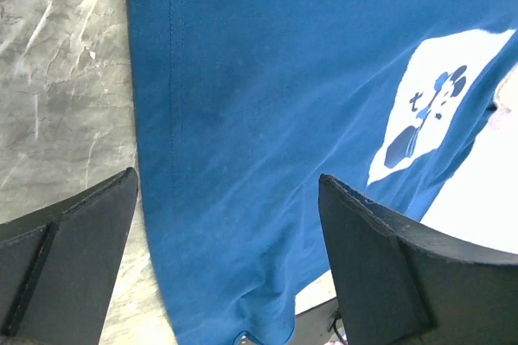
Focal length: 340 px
[request] How far is the creased t-shirt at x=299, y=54 displaced sideways from the gripper fingers in cm? A rough figure will do. Count left as positive.
[reply] -4
[request] depth of the creased t-shirt
I need it in cm. A rough figure will do.
[reply] 22
